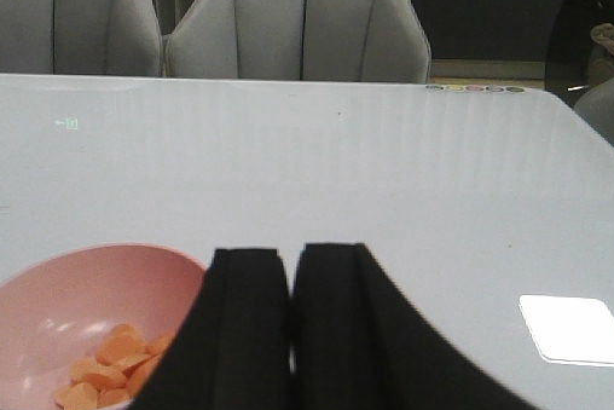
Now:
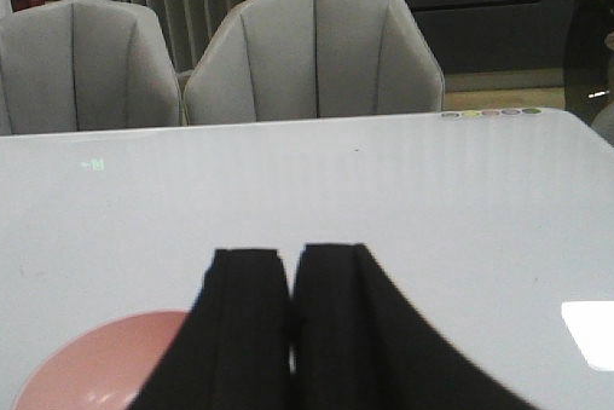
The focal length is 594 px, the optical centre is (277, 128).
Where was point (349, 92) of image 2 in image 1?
[335, 59]
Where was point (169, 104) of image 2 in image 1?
[151, 56]
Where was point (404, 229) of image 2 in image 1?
[380, 189]
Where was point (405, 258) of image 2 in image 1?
[380, 216]
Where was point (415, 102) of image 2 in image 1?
[399, 73]
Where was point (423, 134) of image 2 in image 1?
[406, 102]
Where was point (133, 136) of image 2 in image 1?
[111, 82]
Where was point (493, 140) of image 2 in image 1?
[475, 113]
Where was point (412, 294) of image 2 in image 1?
[385, 251]
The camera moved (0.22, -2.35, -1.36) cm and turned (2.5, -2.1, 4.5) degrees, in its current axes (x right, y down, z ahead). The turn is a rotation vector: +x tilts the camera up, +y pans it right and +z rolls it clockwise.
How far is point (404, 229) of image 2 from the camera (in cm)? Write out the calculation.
Match in image 1: (380, 189)
Lens distortion: small
Corrected for the turn = (380, 189) rotated by (-2.5, 2.1, -4.5) degrees = (409, 207)
Disparity in y = 207 - 229 = -22 px
Pixels from centre = 207 - 128 = 79 px
Depth = (focal length * move down - pixels from centre * move ahead) / disparity = (594 * (-2.35) - 79 * (-1.36)) / (-22) = (-1395.9 - (-107.44)) / (-22) = -1288.46 / (-22) = 58.6 cm
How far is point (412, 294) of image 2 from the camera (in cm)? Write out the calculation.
Match in image 1: (385, 251)
Lens distortion: small
Corrected for the turn = (385, 251) rotated by (-2.5, 2.1, -4.5) degrees = (419, 269)
Disparity in y = 269 - 294 = -25 px
Pixels from centre = 269 - 128 = 141 px
Depth = (focal length * move down - pixels from centre * move ahead) / disparity = (594 * (-2.35) - 141 * (-1.36)) / (-25) = (-1395.9 - (-191.76)) / (-25) = -1204.14 / (-25) = 48.2 cm
